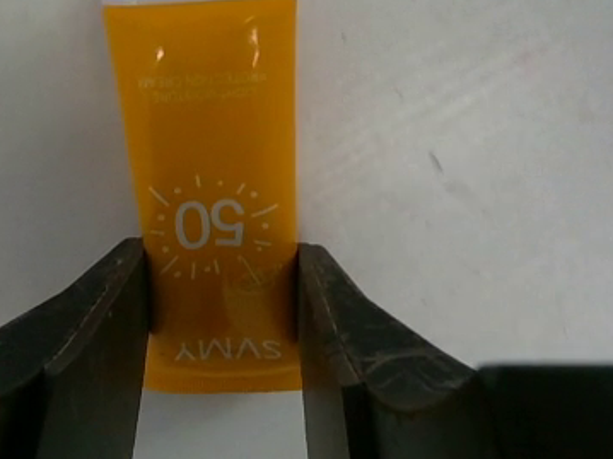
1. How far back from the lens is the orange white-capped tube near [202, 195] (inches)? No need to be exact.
About 5 inches
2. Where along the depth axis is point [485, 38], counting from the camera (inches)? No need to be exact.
About 6 inches
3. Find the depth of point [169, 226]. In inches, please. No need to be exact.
About 5 inches
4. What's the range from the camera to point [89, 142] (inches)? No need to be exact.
About 6 inches
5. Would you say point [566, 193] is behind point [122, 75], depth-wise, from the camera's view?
Yes
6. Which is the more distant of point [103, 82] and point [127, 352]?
Point [103, 82]
